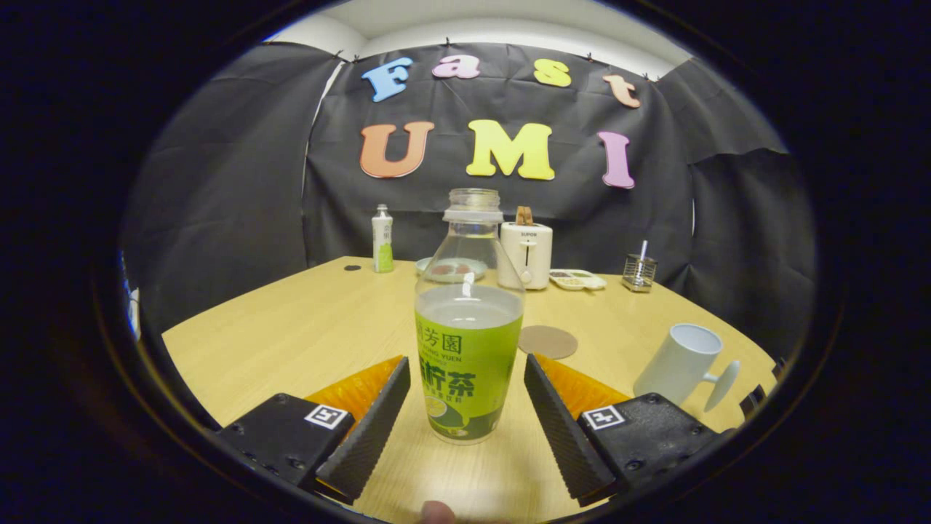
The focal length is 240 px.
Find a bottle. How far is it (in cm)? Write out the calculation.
Pixel: (470, 288)
Edges: (415, 313), (522, 319)
Apparent size = sqrt((522 - 415)^2 + (319 - 313)^2) = 107 px
Real size: about 5.7 cm
Distance from the camera = focal length * real size / apparent size = 240 * 5.7 / 107 = 12.8 cm
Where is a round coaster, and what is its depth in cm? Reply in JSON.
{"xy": [548, 340], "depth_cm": 31.0}
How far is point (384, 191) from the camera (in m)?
0.810
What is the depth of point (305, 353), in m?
0.226
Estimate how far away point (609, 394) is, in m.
0.082
